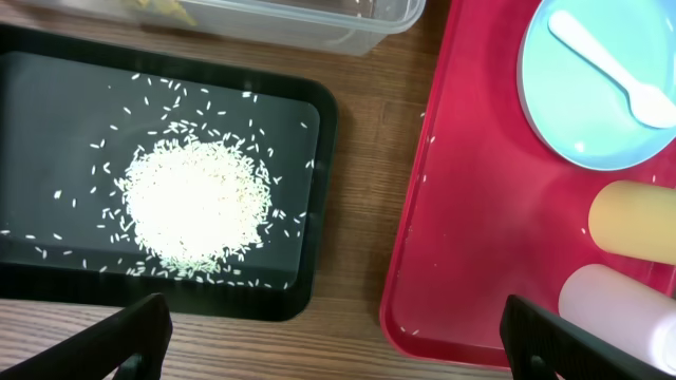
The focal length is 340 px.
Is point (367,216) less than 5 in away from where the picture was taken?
No.
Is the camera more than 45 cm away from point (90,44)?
No.
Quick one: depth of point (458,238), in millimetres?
Looks like 322 mm.
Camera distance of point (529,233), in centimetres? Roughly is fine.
33 cm.
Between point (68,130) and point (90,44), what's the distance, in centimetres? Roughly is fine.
My estimate is 7 cm.
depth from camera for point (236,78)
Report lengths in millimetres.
Around 268 mm.
